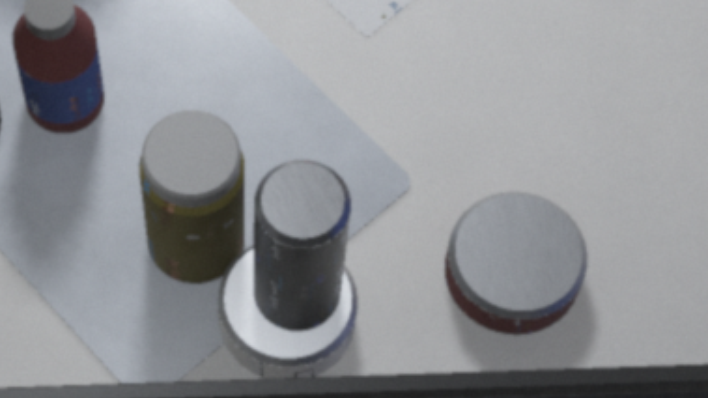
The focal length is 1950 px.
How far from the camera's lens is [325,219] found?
105.6 centimetres

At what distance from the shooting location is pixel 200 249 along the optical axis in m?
1.16

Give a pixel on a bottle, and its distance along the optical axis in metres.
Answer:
(58,62), 1.180 metres

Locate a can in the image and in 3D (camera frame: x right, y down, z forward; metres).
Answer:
(299, 243), at (-0.029, 0.024, 1.052)

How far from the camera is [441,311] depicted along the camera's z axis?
48.09 inches

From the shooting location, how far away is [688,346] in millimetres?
1220
